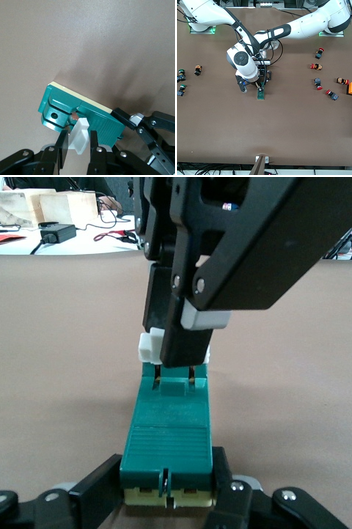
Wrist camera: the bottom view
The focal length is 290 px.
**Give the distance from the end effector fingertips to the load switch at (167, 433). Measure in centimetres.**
3.4 centimetres.

